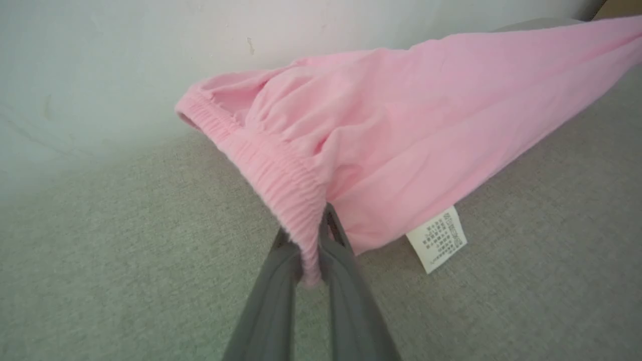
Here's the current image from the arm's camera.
How far is it from the spot at column 164, row 34 over to the pale painted wall near column 101, row 75, in centimeters?
Answer: 8.2
How far is it from the spot at column 74, row 203 over to the spot at column 192, row 239, in centimeters?
Answer: 9.6
How far is it from the spot at column 415, row 67 over to the spot at column 99, row 54, in centimeters?
Answer: 31.1
How far is it from the spot at column 125, row 181 over to the spot at column 50, row 136, in centimeters?
Answer: 21.5
Is the camera closer to the spot at column 192, row 239 than to the spot at column 99, row 54? (yes/no)
Answer: Yes.
Can you tell me whether the spot at column 164, row 34 or the spot at column 415, row 67 is closer to the camera?
Answer: spot at column 415, row 67
